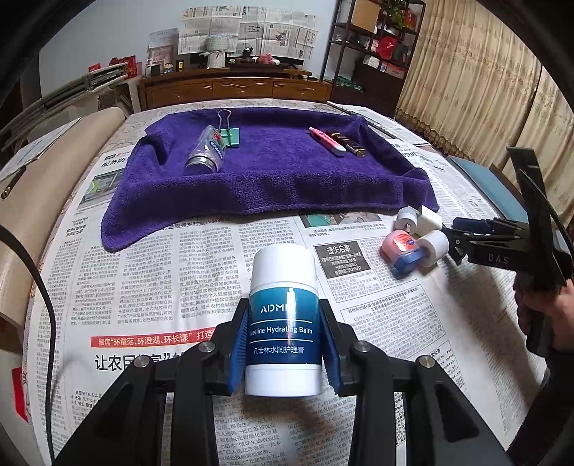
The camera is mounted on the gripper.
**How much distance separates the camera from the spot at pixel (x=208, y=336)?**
12.0 centimetres

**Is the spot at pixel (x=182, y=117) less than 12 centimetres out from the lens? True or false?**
false

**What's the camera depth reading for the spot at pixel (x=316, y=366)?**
8.5 centimetres

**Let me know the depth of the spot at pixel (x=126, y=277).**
13.4 centimetres

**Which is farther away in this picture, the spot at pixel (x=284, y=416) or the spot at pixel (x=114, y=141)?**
the spot at pixel (x=114, y=141)

